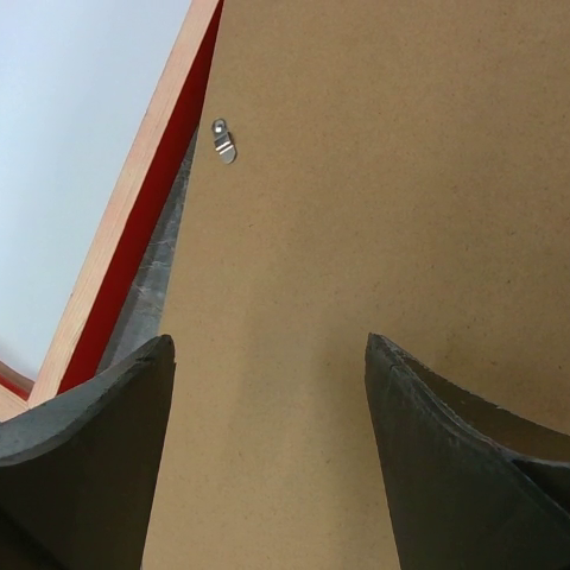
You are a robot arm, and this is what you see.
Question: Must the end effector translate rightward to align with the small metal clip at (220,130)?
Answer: No

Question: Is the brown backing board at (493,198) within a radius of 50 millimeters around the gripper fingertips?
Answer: No

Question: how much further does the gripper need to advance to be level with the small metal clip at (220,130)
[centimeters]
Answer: Roughly 11.8 centimeters.

